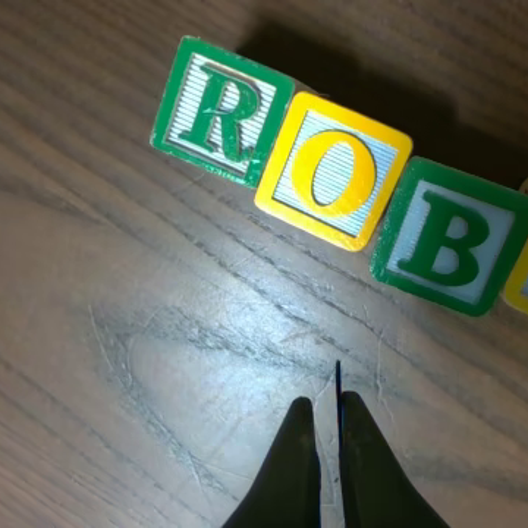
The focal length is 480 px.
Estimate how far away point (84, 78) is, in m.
0.150
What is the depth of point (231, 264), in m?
0.153
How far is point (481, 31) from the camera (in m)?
0.124
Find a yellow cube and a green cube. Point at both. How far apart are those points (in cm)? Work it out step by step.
Yellow cube: pixel (339, 156), depth ≈ 10.9 cm
Green cube: pixel (459, 219), depth ≈ 10.6 cm
Difference across the image ≈ 3.0 cm
Depth difference = 10.9 - 10.6 = 0.3 cm
Straight-line distance = sqrt(difference across the image^2 + depth difference^2) = sqrt(3.0^2 + 0.3^2) = 3.0 cm
